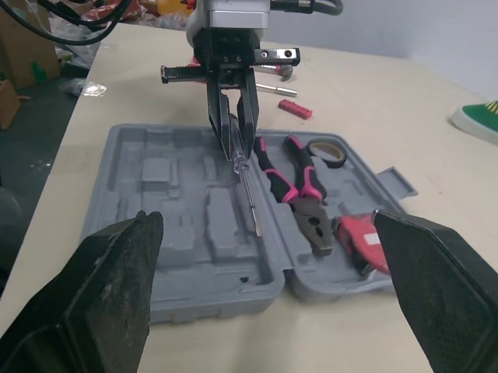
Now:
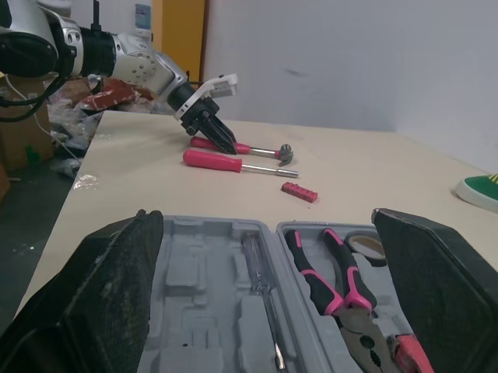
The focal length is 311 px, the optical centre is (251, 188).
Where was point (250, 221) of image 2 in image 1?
hidden
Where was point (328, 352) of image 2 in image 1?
[282, 226]
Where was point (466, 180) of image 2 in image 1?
[464, 108]
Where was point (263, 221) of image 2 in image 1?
hidden
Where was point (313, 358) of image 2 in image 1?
[268, 228]
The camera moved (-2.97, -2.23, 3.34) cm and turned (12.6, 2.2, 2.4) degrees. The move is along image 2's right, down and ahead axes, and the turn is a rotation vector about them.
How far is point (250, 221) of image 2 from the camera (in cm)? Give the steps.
Same point in image 1: hidden, so can't triangulate
Depth ≈ 29.9 cm
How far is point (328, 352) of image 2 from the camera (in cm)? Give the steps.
Same point in image 1: (282, 226)
Lens distortion: small
Corrected for the turn = (282, 226) rotated by (-12.6, -2.2, -2.4) degrees = (274, 297)
Parallax in y = 297 - 352 = -55 px
Pixels from centre = 297 - 188 = 109 px
Depth = (focal length · move down - pixels from centre · move ahead) / parallax = (311 · (-2.23) - 109 · 3.34) / (-55) = (-693.53 - 364.06) / (-55) = -1057.59 / (-55) = 19.2 cm
